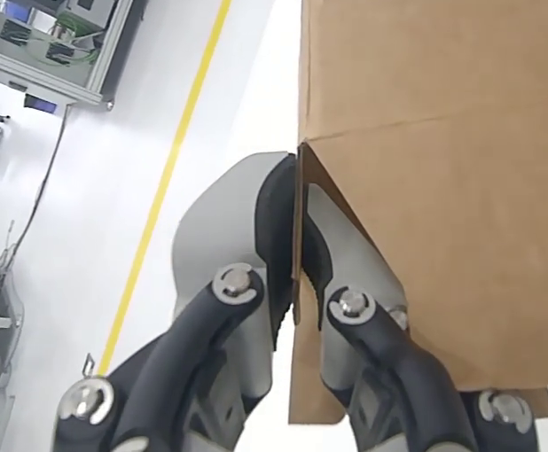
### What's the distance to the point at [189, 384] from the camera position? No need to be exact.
The point at [189, 384] is at a depth of 7 cm.

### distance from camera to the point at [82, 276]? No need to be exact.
From the lens, the point at [82, 276] is about 261 cm away.

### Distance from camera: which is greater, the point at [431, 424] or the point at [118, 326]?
Between the point at [431, 424] and the point at [118, 326], the more distant from the lens is the point at [118, 326].

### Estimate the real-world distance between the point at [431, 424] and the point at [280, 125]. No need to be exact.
The vector from the point at [431, 424] to the point at [280, 125] has a length of 40 cm.

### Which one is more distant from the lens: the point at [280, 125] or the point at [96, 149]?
Between the point at [96, 149] and the point at [280, 125], the one that lies farther from the camera is the point at [96, 149].

